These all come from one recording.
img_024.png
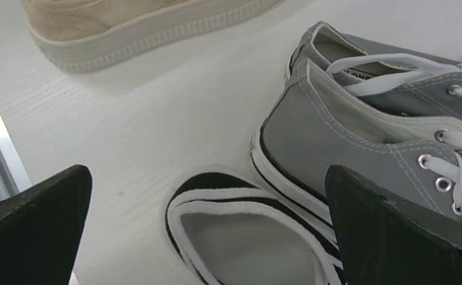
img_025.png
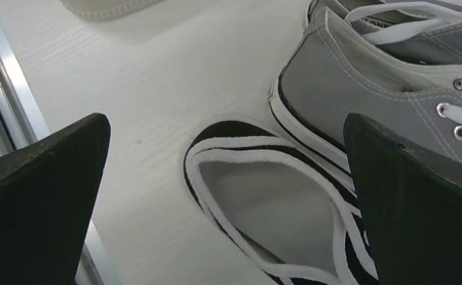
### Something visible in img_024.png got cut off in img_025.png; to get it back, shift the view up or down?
up

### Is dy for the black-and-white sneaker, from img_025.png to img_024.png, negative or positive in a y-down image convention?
positive

